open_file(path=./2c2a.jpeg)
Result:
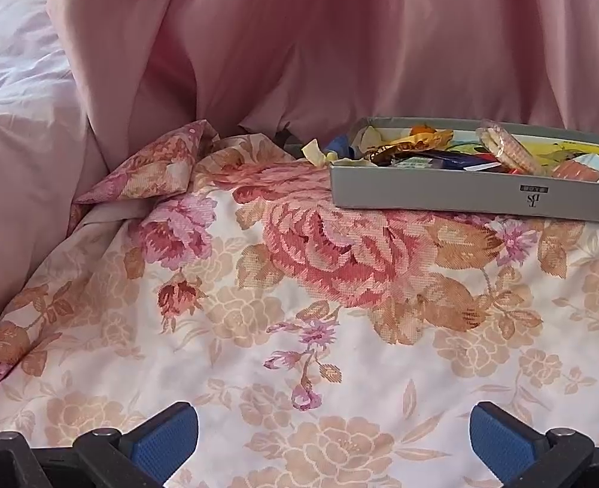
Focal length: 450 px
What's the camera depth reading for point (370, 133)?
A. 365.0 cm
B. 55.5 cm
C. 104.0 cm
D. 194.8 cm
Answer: B
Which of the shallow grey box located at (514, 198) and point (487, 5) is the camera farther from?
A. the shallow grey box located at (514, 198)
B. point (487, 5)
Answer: B
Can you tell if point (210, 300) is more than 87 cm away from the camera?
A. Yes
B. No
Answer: B
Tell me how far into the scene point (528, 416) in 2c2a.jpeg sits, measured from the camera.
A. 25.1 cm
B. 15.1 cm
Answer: A
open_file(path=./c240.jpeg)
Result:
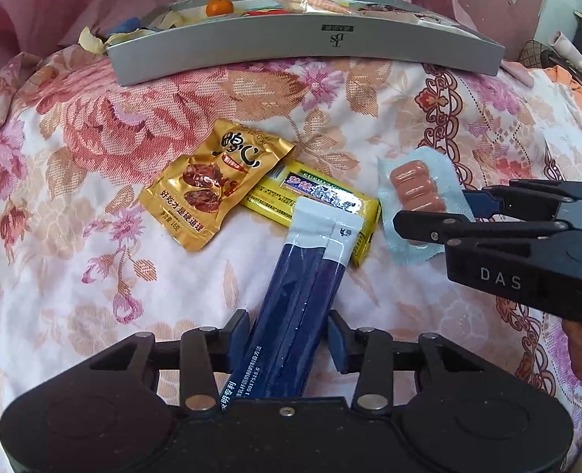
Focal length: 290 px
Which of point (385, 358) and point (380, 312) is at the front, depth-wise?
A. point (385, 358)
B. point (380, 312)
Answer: A
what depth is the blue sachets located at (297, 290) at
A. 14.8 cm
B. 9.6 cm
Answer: A
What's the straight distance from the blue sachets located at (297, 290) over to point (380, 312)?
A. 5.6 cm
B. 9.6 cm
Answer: A
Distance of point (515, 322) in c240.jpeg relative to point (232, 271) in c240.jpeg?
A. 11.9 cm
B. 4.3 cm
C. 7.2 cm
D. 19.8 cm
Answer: D
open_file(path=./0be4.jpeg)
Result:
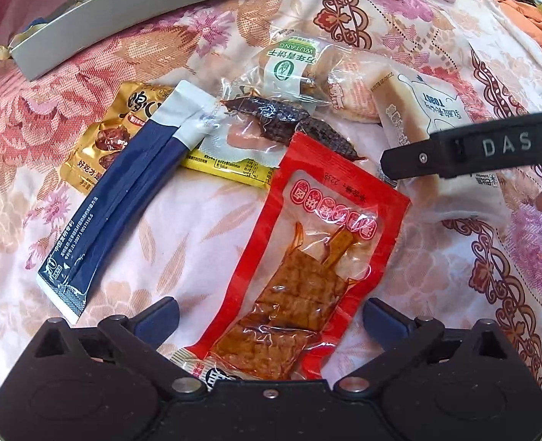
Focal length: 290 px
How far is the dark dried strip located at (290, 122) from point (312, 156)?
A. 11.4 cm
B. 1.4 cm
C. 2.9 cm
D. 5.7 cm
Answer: C
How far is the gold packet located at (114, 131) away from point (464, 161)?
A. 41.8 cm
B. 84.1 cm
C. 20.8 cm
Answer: C
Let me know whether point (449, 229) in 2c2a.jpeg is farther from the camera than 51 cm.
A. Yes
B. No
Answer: B
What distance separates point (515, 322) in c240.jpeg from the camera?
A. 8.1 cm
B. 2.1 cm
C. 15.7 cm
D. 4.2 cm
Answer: C
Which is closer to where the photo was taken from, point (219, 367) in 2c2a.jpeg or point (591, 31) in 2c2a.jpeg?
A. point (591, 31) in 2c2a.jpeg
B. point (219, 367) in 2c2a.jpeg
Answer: B
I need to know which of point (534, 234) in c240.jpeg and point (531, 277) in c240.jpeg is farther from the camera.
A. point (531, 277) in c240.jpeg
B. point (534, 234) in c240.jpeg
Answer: B
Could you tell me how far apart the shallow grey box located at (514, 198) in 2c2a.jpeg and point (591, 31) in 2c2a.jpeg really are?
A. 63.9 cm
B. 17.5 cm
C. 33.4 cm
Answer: C
